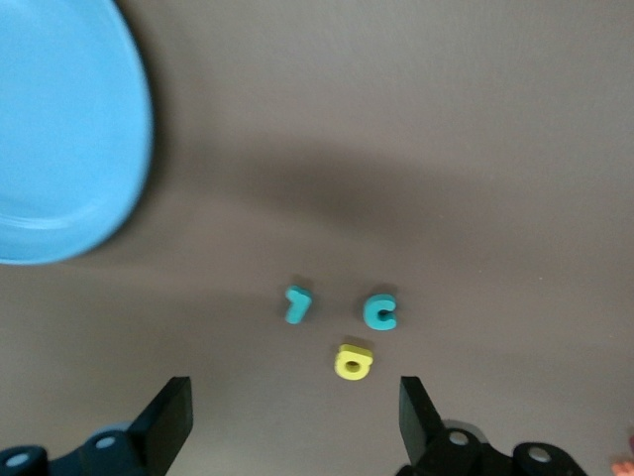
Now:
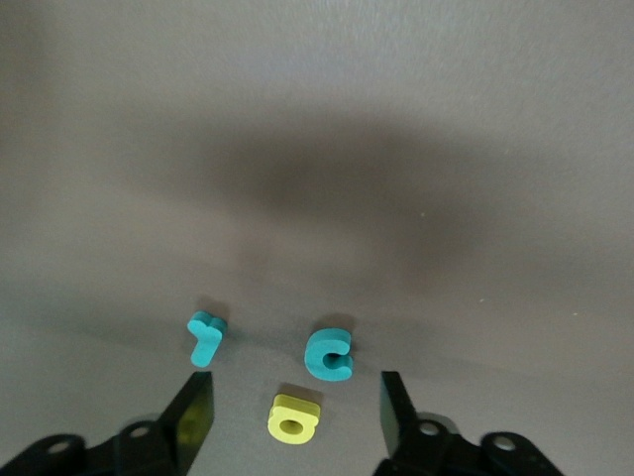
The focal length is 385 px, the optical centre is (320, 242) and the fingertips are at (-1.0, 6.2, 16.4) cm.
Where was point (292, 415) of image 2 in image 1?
[353, 357]
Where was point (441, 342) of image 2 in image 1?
[453, 301]
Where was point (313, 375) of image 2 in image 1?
[369, 326]
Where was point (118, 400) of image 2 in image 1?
[231, 351]
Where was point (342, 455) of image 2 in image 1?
[388, 387]
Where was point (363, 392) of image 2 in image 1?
[402, 338]
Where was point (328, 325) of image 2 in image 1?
[379, 292]
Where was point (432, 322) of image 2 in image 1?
[447, 287]
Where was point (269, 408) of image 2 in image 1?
[337, 353]
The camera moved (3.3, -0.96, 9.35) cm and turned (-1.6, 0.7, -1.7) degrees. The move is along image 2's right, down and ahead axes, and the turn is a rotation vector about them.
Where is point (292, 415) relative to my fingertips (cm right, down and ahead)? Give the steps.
Match in image 1: (353, 357)
Lens distortion: small
With the camera's turn undone = (353, 357) rotated by (1.6, -0.7, 1.7) degrees = (345, 346)
Parallax in y = 346 - 415 = -69 px
Pixels from centre = 346 - 242 = 104 px
Depth = (focal length * move down - pixels from centre * move ahead) / parallax = (385 * (-0.96) - 104 * 9.35) / (-69) = (-369.6 - 972.4) / (-69) = -1342 / (-69) = 19.4 cm
Right of the camera = (x - centre x) * depth / focal length = (292 - 320) * 19.4 / 385 = -1.4 cm
Down from the camera = (y - centre y) * depth / focal length = (415 - 242) * 19.4 / 385 = 8.7 cm
Offset = (right, down, depth) - fingertips = (-1.4, 8.7, 19.4) - (-1.0, 6.2, 16.4) = (-0.4, 2.5, 3.0) cm
If I closed now, would that point be between the fingertips? no
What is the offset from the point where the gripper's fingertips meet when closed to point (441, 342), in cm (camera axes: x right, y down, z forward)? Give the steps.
Match in image 1: (453, 301)
Lens distortion: small
With the camera's turn undone = (453, 301) rotated by (1.6, -0.7, 1.7) degrees = (446, 294)
Parallax in y = 294 - 342 = -48 px
Pixels from centre = 294 - 242 = 52 px
Depth = (focal length * move down - pixels from centre * move ahead) / parallax = (385 * (-0.96) - 52 * 9.35) / (-48) = (-369.6 - 486.2) / (-48) = -855.8 / (-48) = 17.8 cm
Right of the camera = (x - centre x) * depth / focal length = (441 - 320) * 17.8 / 385 = 5.6 cm
Down from the camera = (y - centre y) * depth / focal length = (342 - 242) * 17.8 / 385 = 4.6 cm
Offset = (right, down, depth) - fingertips = (5.6, 4.6, 17.8) - (-1.0, 6.2, 16.4) = (6.6, -1.6, 1.4) cm
If I closed now, would that point be between the fingertips? no
